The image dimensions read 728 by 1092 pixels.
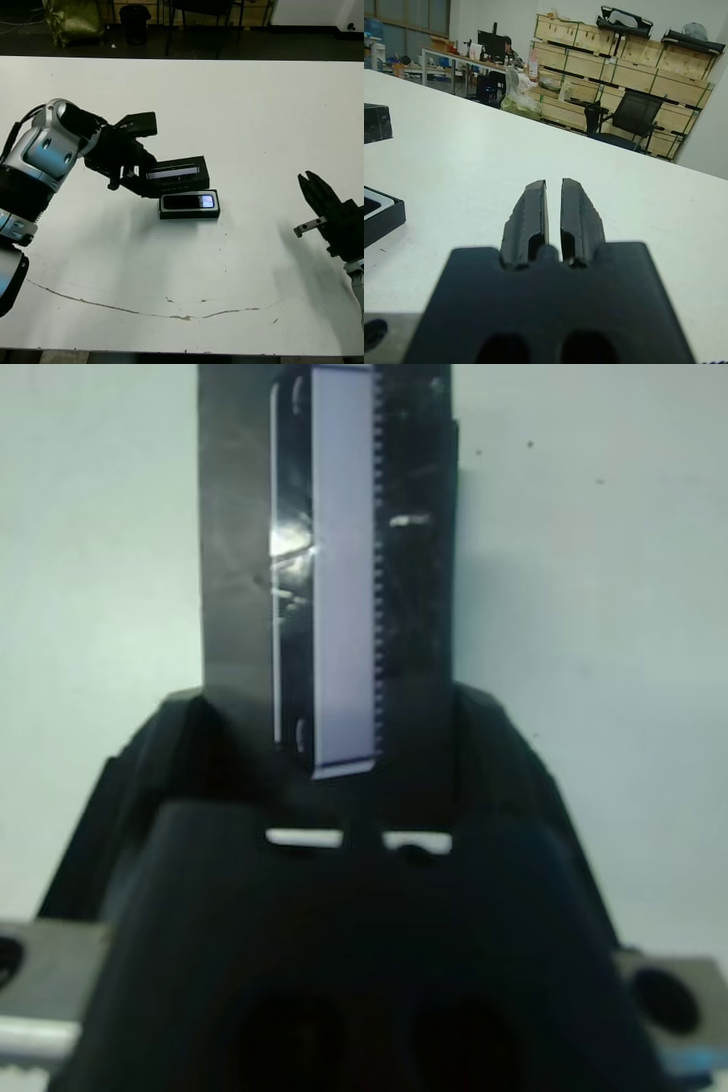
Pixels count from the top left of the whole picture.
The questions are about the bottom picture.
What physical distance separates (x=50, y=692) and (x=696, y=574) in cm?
26.3

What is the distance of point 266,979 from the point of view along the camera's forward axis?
0.135ft

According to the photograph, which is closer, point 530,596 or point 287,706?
point 287,706

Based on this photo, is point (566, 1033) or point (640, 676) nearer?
point (566, 1033)

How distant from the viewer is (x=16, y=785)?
17.1 centimetres

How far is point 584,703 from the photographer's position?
180 millimetres

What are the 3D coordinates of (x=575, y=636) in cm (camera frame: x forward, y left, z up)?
(18.2, -8.2, 3.6)

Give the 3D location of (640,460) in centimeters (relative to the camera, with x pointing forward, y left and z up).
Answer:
(18.8, -11.1, 10.8)

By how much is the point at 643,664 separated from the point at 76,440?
0.25 meters

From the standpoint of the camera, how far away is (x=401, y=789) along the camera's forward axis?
0.09m

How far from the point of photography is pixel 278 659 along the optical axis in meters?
0.09

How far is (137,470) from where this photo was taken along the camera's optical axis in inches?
7.23

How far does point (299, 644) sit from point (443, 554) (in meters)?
0.03

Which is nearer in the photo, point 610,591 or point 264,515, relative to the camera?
point 264,515

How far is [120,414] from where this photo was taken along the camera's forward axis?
0.19 meters

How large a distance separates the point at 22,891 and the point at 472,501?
0.786 feet

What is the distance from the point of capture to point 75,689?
0.17 m

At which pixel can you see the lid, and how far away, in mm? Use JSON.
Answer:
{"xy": [329, 546], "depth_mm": 90}
